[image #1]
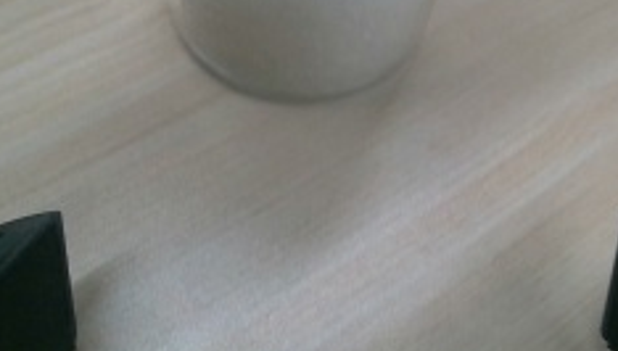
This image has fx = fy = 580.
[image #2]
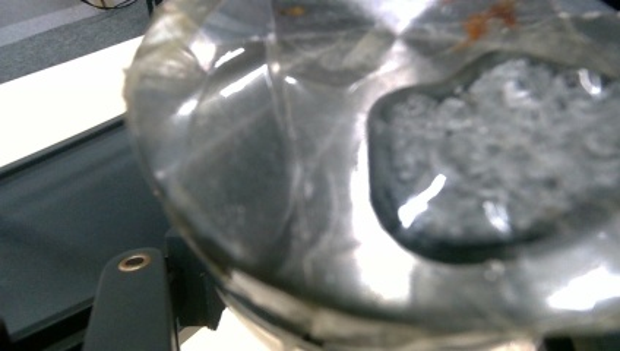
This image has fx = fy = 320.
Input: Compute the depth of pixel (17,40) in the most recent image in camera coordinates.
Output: Somewhere near 122.8 cm.
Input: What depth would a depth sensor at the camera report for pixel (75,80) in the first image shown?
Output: 13.4 cm.
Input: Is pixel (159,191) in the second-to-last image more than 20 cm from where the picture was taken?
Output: no
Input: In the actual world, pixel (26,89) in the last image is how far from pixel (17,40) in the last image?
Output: Somewhere around 133.9 cm.
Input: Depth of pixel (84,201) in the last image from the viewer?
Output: Its depth is about 26.7 cm.
